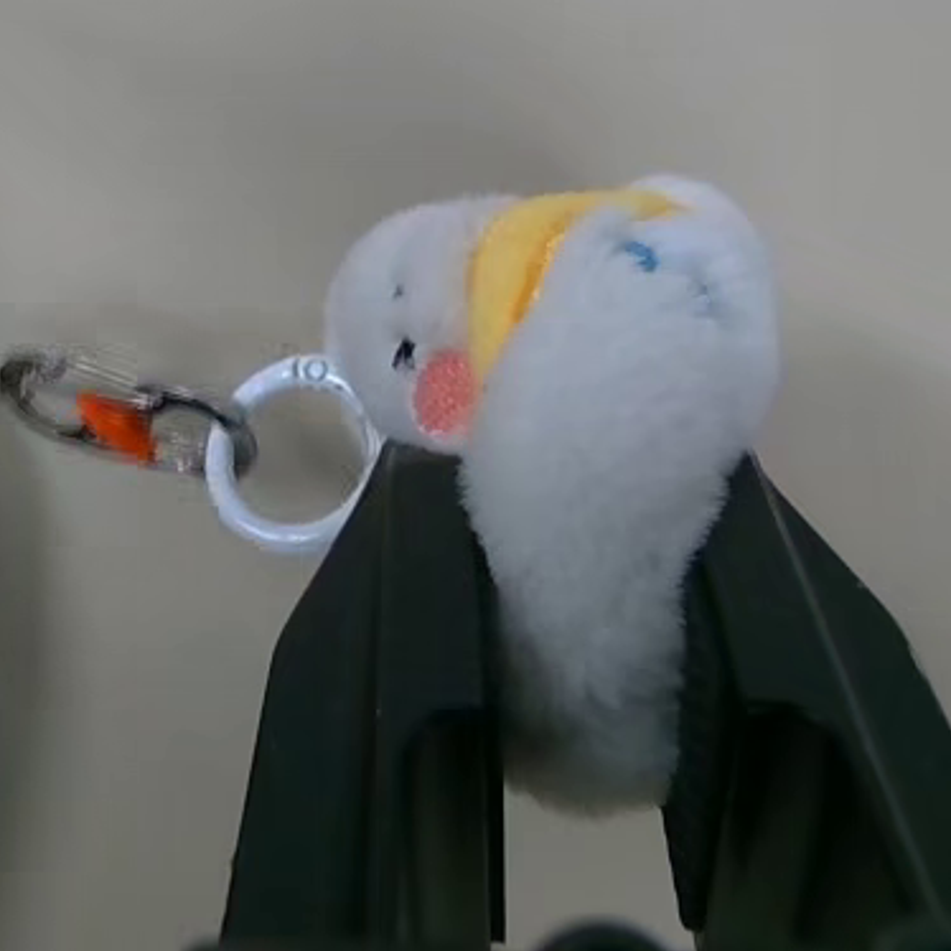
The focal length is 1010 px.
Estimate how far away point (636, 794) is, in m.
0.07
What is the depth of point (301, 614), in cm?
6.6
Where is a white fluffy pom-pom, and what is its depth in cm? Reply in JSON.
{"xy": [578, 420], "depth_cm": 6.7}
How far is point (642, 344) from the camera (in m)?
0.07
